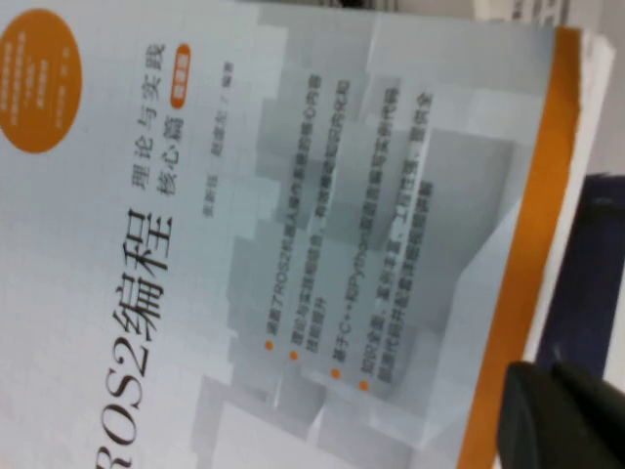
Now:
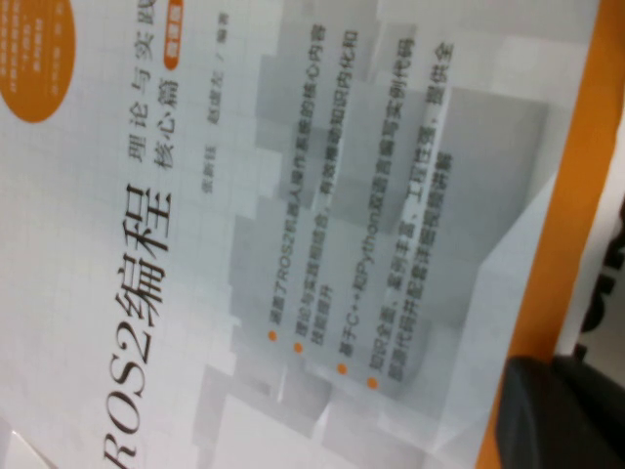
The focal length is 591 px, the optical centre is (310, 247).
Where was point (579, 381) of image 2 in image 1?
on the gripper
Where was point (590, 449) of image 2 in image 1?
on the gripper
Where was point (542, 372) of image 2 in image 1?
on the gripper
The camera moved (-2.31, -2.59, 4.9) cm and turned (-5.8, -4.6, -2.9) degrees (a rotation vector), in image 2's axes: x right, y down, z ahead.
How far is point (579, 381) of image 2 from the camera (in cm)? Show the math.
Same point in image 1: it moves with the camera, so can't triangulate
Depth by eye ~ 10.5 cm
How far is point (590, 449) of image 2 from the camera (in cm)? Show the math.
Same point in image 1: it moves with the camera, so can't triangulate
Depth by eye ~ 8.3 cm
